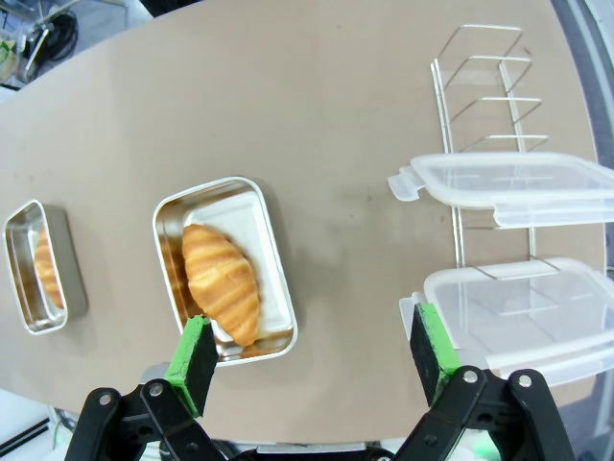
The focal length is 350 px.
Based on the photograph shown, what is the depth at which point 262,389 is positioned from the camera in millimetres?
398

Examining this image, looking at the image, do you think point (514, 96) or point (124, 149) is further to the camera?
point (124, 149)

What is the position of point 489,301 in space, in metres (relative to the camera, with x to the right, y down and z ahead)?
(0.166, 0.056, 0.283)

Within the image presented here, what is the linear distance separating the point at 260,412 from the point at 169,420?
1.198ft

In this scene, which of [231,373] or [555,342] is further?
[231,373]

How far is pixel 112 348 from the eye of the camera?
0.430 m

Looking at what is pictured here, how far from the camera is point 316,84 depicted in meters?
0.368

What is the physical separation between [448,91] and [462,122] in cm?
3.9

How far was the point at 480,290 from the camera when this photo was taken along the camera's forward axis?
0.299 m

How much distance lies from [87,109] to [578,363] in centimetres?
63.2

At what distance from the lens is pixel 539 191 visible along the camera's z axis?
195 mm

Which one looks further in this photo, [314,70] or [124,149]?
[124,149]

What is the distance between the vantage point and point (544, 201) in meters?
0.194

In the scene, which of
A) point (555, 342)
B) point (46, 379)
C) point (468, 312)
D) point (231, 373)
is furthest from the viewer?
point (46, 379)

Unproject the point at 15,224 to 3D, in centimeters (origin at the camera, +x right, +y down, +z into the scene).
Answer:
(-46.0, -2.3, 41.5)

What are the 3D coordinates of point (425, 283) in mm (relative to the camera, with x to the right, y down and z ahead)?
(110, 42, 309)

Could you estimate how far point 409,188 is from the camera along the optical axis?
24.3 centimetres

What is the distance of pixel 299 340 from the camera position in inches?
15.26

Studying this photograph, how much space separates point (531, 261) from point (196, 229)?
37.2cm

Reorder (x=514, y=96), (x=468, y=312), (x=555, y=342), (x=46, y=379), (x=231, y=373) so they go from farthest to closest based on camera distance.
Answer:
(x=46, y=379) > (x=231, y=373) > (x=514, y=96) > (x=468, y=312) > (x=555, y=342)

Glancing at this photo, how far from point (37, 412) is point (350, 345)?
1773 millimetres

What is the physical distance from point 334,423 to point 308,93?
391 millimetres

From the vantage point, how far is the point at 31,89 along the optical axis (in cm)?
44.0
